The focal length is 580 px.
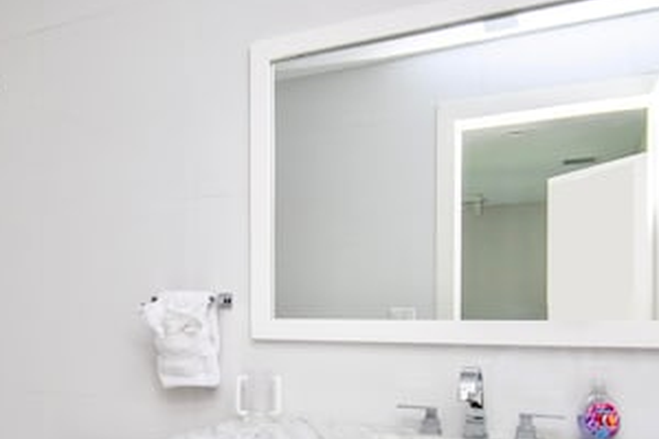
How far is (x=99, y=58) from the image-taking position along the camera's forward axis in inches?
70.4

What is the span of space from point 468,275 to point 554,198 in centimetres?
24

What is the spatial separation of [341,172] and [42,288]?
101 centimetres

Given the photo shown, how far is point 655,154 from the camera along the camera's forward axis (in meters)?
1.34

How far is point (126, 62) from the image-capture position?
1.75m

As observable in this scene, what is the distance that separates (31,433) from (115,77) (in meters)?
1.15

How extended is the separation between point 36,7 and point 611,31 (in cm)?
165

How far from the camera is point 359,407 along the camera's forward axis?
1.38m

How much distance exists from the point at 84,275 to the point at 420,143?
3.41ft

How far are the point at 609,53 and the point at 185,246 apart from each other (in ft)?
3.55

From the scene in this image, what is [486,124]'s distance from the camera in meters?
1.46

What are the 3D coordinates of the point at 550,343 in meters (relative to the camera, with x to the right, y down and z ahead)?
(0.45, 0.27, 1.29)

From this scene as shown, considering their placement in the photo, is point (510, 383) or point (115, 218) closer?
point (510, 383)

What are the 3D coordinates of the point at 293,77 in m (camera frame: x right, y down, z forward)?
(-0.11, -0.36, 1.60)

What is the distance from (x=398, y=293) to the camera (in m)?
1.43

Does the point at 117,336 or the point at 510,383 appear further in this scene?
the point at 117,336

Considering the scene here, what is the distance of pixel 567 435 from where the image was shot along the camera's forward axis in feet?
4.13

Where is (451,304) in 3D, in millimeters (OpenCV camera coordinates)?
(269, 204, 1383)

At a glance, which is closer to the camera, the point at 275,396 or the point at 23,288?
the point at 275,396

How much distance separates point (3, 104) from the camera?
1896mm

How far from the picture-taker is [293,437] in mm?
1213
